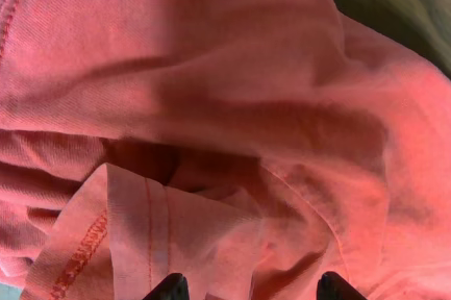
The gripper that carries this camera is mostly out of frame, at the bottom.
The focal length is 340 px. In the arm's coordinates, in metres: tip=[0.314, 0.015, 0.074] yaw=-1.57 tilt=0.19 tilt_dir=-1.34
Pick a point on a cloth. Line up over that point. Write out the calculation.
Cloth: pixel (182, 127)
Where the gripper would land: (226, 195)
Error right in the image ≈ -0.017 m
Error up in the image ≈ 0.028 m
Image right, in the arm's axes = (cos(yaw), sin(yaw)) = (cos(-1.57), sin(-1.57)) = (0.001, -1.000)
Image up, in the arm's axes = (-sin(yaw), cos(yaw)) = (1.000, 0.001)
Move = error right * image right + error up * image up = -0.017 * (0.001, -1.000) + 0.028 * (1.000, 0.001) = (0.028, 0.017) m
Target = tip + move = (0.314, 0.015) + (0.028, 0.017) = (0.342, 0.032) m
Distance to move = sqrt(0.028^2 + 0.017^2) = 0.033 m
Lined up already (within 0.02 m)? 0.033 >= 0.02, so no
